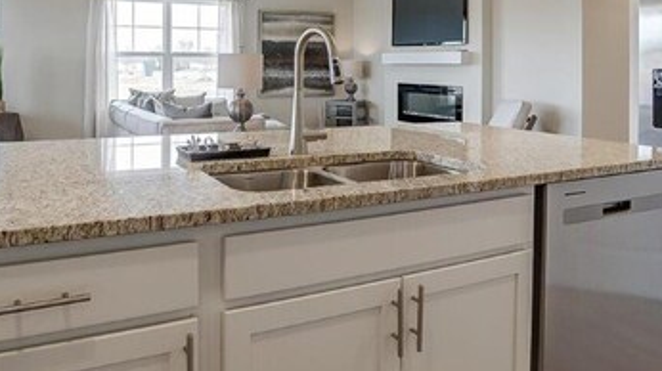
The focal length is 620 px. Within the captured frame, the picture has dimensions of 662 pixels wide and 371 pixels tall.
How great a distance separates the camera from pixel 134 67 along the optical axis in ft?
23.9

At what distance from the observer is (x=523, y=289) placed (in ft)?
5.57

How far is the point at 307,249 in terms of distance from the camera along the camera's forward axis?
1340 mm

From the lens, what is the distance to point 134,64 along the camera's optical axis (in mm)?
7276

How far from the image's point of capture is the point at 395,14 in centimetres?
736

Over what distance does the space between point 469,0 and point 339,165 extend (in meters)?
4.87

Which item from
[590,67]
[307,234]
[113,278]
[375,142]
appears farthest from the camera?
[590,67]

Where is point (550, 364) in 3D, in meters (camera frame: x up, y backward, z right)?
(-0.48, -1.76, 0.58)

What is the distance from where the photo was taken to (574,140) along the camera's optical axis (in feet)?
7.67

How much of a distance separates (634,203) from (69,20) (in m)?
6.53

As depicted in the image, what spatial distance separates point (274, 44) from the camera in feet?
26.1

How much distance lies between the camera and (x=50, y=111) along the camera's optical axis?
6848 mm

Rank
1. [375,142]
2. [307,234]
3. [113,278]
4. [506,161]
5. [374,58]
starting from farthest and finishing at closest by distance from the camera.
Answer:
[374,58] > [375,142] > [506,161] > [307,234] > [113,278]

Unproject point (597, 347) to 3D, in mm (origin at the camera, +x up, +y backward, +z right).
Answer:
(-452, -1852, 750)

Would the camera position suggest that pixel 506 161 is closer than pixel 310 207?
No

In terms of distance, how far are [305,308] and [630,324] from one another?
3.63 feet

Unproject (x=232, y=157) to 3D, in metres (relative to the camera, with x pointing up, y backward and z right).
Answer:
(0.09, -1.85, -0.30)

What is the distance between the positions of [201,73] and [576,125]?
4.42 meters

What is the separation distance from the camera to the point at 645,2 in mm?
3228

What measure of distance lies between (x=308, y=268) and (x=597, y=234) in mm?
913

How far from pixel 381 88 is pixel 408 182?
6.68 m

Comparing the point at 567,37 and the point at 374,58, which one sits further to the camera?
the point at 374,58

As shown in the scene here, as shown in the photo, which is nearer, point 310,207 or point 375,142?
point 310,207
